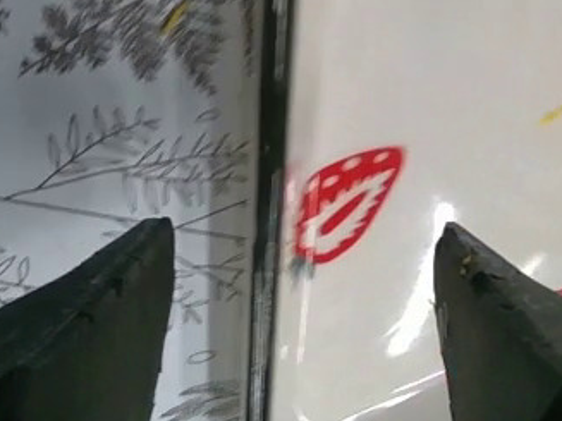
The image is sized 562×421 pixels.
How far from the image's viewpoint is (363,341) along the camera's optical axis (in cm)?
22.9

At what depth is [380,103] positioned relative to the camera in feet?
0.593

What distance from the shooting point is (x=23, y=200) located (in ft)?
0.492

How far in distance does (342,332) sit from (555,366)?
145mm

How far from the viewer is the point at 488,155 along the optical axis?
0.213 meters

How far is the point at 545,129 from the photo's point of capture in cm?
22.1

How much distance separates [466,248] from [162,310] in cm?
5.7

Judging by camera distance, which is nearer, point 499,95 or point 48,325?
point 48,325

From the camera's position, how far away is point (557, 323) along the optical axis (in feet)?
0.301

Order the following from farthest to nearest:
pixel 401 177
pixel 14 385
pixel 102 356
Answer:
pixel 401 177, pixel 102 356, pixel 14 385

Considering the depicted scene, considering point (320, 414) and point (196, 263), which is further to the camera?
point (320, 414)

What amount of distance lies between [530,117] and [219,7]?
0.109 metres

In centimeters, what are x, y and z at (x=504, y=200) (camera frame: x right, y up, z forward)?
(7.0, 0.3, 22.8)

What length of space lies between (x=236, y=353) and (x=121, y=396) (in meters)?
0.095

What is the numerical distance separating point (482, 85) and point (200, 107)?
0.269 feet

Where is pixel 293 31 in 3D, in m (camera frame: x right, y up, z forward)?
(0.003, 0.039, 0.157)

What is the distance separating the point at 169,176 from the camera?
164 mm

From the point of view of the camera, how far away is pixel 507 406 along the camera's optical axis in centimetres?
9.4

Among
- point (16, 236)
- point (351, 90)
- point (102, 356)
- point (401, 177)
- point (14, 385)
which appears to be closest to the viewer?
point (14, 385)

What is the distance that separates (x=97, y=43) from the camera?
0.140 m

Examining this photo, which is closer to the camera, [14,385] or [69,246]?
[14,385]

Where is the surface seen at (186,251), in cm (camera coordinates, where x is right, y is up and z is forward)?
(-2.2, -0.9, 17.8)
